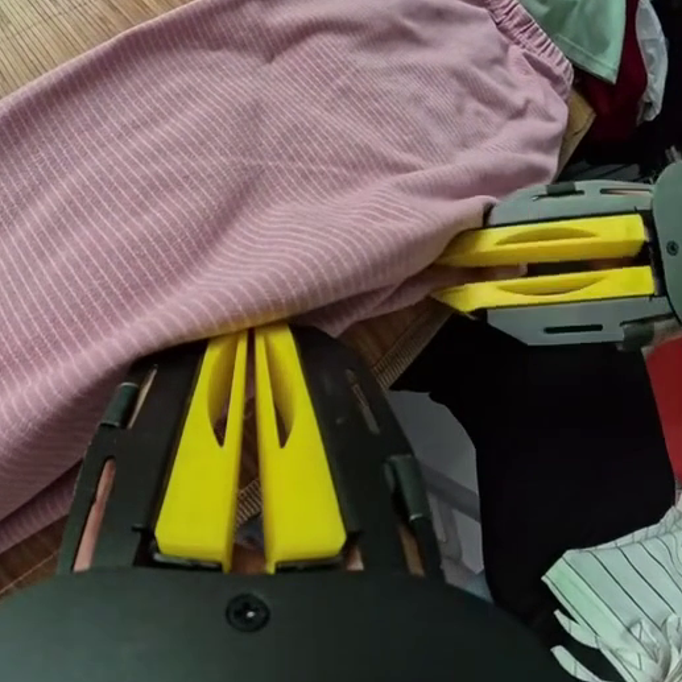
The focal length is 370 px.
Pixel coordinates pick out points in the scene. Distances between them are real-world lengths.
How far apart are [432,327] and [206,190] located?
175mm

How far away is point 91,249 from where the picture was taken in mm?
148

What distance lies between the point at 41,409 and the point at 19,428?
0.015m

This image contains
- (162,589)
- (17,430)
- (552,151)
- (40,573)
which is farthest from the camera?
(552,151)

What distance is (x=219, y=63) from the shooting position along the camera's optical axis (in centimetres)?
19.0

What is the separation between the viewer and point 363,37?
241mm

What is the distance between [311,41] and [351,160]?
4.15 inches

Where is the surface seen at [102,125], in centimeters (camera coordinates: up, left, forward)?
(11.9, 12.4, 15.3)

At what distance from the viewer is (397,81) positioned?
254 millimetres

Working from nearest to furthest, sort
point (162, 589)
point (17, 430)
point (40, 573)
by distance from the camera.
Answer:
point (162, 589), point (17, 430), point (40, 573)

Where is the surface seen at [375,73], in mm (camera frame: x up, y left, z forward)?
(201, -37, 244)

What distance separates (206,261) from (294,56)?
17.0 cm

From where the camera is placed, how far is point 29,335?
130mm

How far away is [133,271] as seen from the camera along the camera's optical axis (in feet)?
0.509

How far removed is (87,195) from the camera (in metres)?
0.149

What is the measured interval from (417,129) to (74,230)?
242 mm

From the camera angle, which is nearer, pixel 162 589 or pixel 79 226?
pixel 162 589

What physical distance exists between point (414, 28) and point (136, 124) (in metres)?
0.277

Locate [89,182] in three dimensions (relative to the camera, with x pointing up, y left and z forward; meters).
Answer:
(0.083, 0.126, 0.150)

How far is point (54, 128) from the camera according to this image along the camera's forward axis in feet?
0.457

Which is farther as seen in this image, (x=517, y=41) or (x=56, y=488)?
(x=517, y=41)

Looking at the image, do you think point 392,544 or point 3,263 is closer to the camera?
point 392,544

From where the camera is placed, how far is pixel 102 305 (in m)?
0.146
